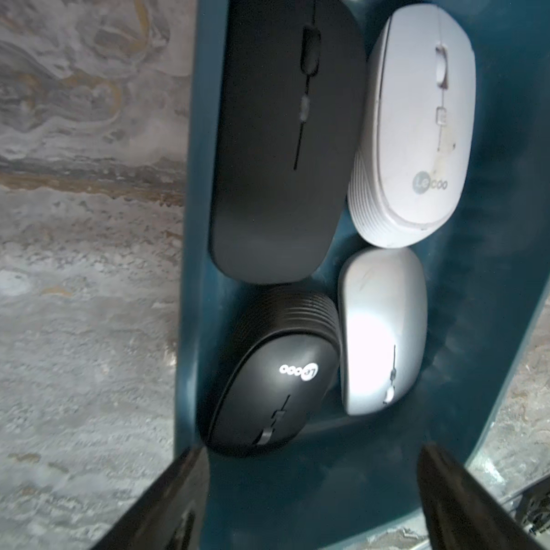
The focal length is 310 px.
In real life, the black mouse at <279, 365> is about 8.9cm long.
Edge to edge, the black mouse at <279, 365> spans 5.6cm.
